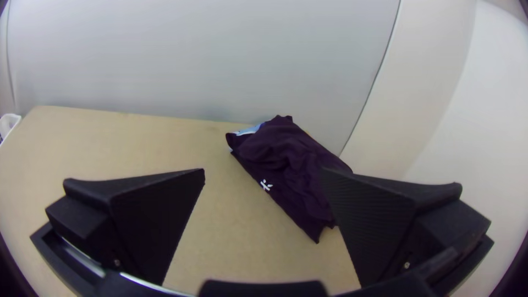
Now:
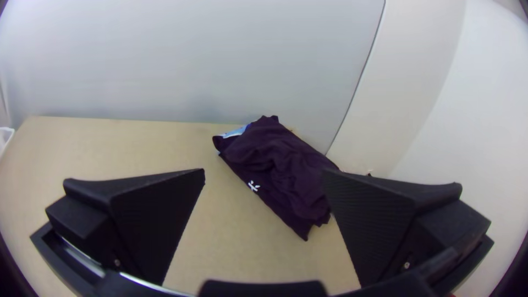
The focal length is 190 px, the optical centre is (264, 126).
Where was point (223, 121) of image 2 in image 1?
[234, 120]
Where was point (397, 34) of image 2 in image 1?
[411, 37]
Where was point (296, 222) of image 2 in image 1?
[308, 223]
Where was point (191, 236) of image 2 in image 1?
[198, 234]
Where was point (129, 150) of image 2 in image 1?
[138, 145]
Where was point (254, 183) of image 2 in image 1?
[266, 182]
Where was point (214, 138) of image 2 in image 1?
[227, 135]
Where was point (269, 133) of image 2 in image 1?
[283, 132]
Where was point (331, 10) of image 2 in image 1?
[346, 10]
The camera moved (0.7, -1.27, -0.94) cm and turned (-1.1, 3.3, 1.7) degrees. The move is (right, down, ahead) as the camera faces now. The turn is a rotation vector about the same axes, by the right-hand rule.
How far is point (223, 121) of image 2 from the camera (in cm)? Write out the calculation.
Match in image 1: (234, 120)
Lens distortion: small
Without the rotation = (234, 120) rotated by (1.1, -3.3, -1.7) degrees = (222, 117)
Shift in y = 117 - 121 = -4 px, too small to triangulate
Depth ≈ 64.8 cm
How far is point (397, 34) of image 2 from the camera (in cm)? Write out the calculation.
Match in image 1: (411, 37)
Lens distortion: too large to triangulate
Depth ≈ 53.4 cm
